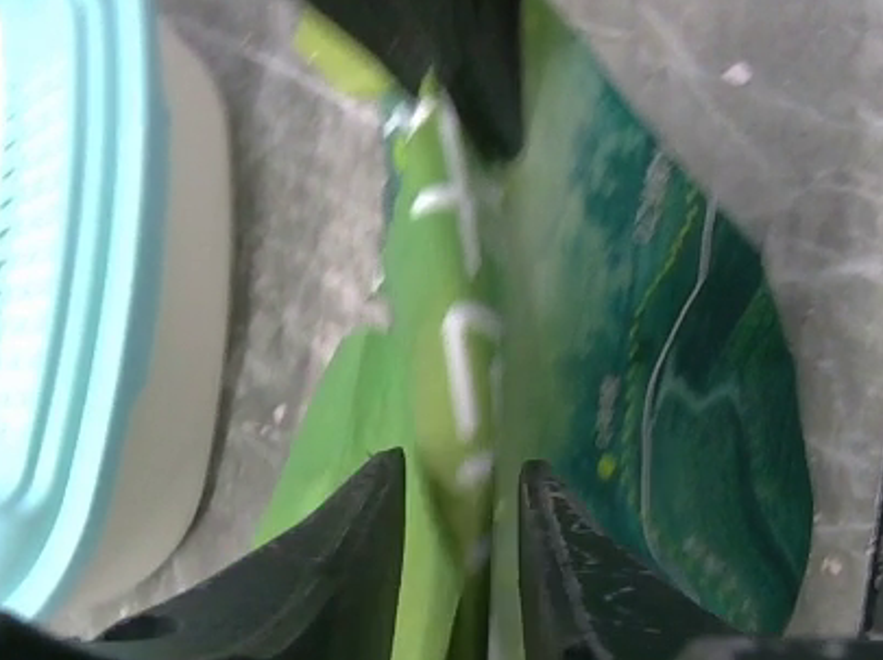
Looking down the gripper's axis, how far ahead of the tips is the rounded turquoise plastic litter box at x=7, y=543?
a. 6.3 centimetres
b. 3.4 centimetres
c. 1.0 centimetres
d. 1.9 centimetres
a.
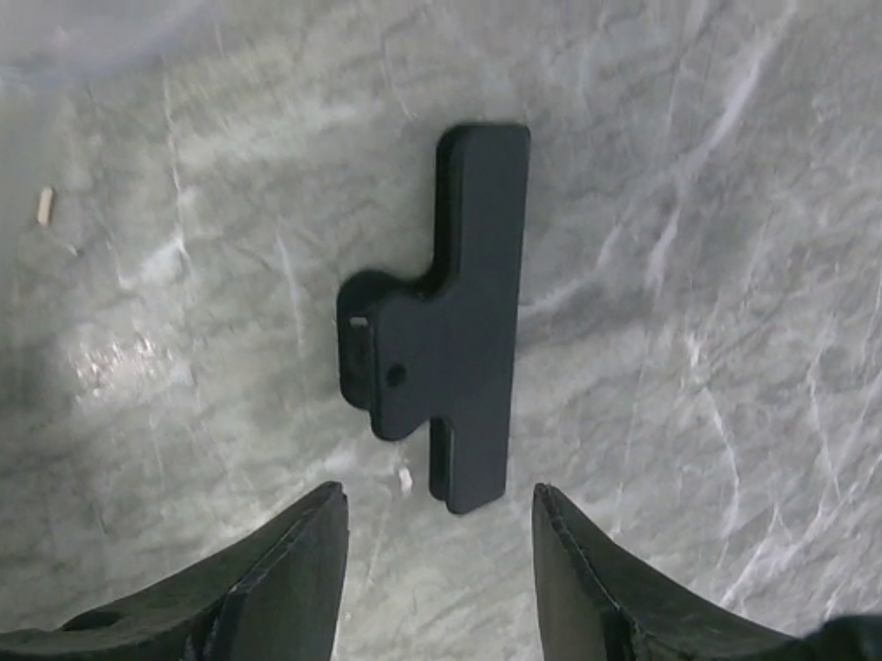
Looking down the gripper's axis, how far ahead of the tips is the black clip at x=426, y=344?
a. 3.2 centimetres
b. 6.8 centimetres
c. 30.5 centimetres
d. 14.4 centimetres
a.
